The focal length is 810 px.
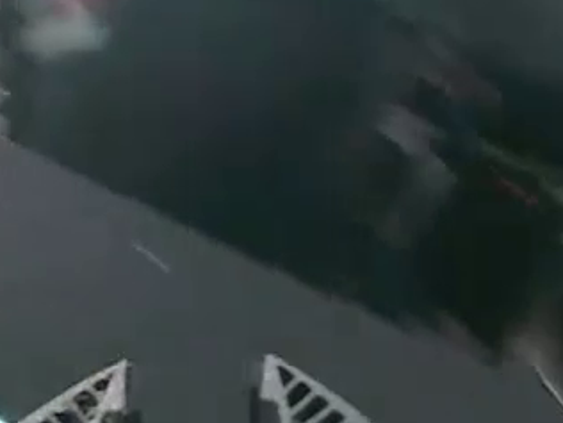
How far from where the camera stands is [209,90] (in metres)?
0.74

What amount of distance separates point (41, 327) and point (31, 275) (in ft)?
0.14

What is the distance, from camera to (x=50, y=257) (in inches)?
18.57

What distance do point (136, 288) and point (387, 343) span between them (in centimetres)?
15.1

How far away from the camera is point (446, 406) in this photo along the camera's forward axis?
448 millimetres

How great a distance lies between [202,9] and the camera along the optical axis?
2.334ft

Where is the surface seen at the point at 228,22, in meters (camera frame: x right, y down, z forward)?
(-0.046, -0.164, 0.709)

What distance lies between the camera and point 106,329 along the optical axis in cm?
43.4

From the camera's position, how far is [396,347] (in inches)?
18.83

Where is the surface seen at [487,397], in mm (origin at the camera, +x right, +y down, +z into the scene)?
(114, 104, 462)

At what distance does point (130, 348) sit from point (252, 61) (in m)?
0.36

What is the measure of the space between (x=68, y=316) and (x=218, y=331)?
84mm

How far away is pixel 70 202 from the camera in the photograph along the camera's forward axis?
0.52 metres

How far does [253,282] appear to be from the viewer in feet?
1.63

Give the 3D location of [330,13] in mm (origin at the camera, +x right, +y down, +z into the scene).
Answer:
(40, -163, 683)

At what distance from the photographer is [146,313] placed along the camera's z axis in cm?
45.3

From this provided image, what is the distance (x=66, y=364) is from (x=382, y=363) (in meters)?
0.18
